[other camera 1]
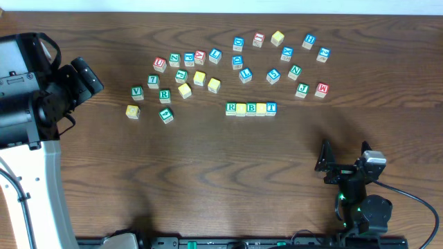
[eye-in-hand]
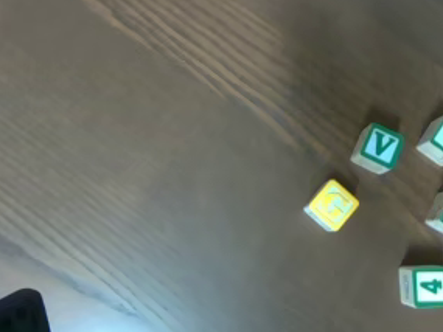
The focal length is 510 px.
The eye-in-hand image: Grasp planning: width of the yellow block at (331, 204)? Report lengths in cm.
3.0 centimetres

